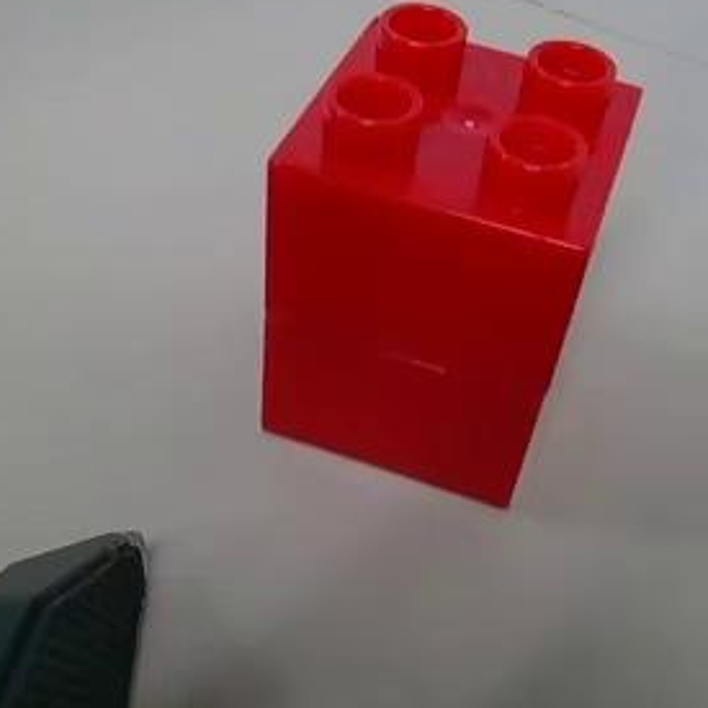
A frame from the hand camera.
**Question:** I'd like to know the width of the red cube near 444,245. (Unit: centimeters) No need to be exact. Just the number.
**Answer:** 3

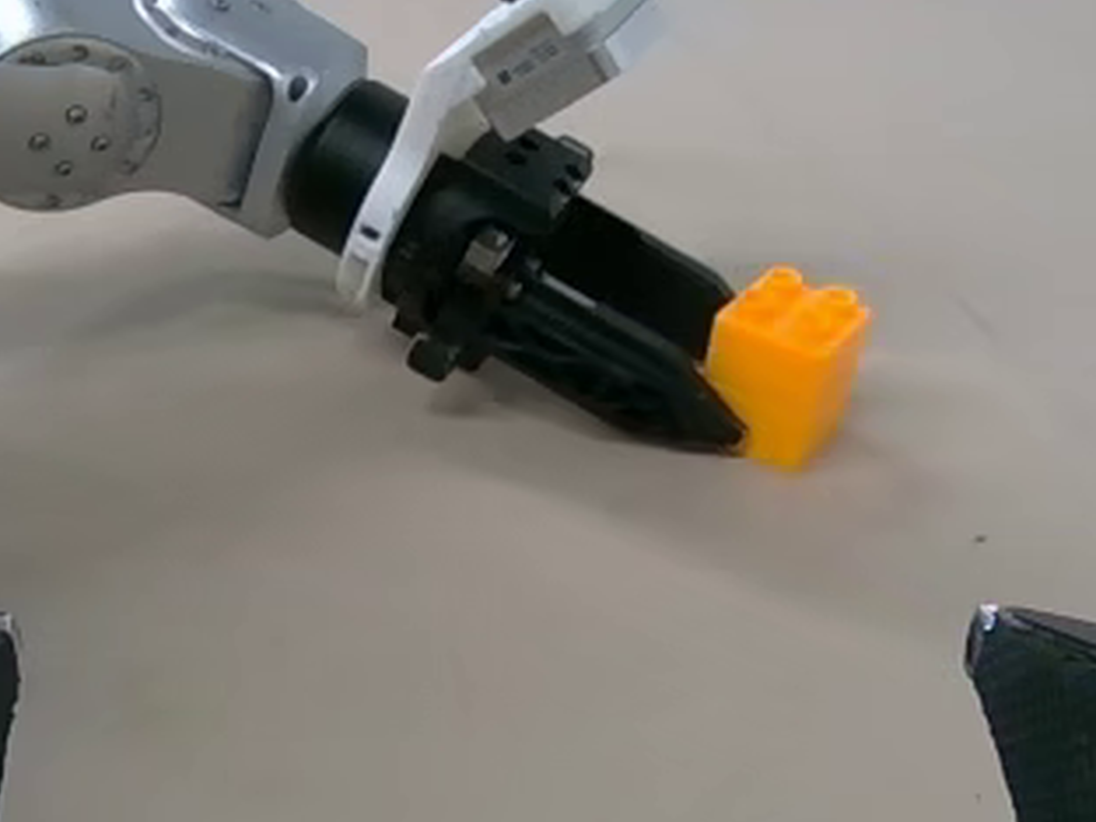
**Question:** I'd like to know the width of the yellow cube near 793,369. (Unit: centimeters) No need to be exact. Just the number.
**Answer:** 4

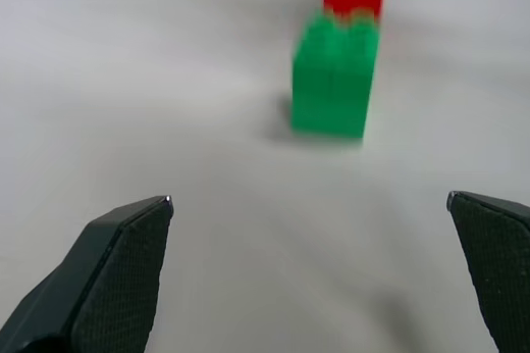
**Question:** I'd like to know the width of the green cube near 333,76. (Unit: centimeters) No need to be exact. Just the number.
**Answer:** 3

